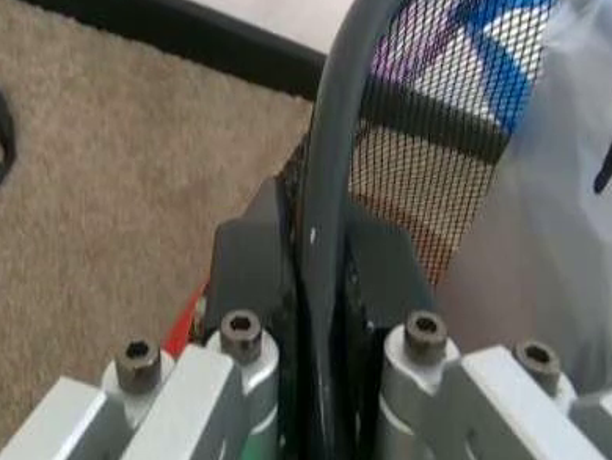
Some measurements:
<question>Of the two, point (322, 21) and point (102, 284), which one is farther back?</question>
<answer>point (322, 21)</answer>
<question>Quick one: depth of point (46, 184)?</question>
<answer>14.5 inches</answer>
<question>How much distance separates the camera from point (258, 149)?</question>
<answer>19.3 inches</answer>
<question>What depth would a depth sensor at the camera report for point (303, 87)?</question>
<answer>20.4 inches</answer>
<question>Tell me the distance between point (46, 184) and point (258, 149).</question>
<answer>7.7 inches</answer>
